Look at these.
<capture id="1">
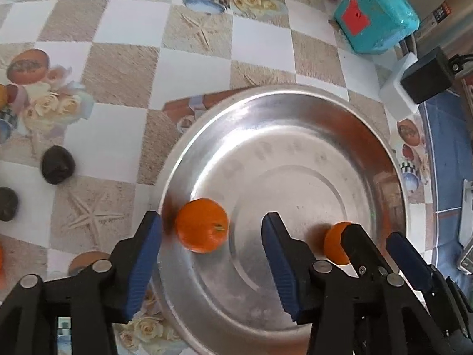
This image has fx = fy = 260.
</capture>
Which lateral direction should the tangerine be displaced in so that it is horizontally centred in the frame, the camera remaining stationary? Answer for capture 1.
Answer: left
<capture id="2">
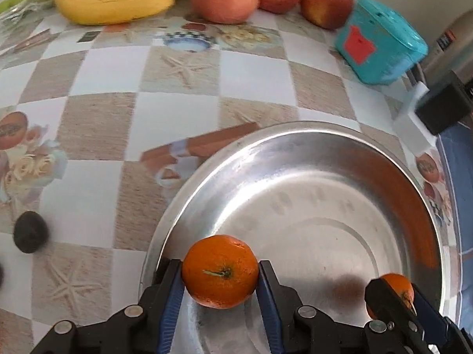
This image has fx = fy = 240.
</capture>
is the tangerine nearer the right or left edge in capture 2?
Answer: right
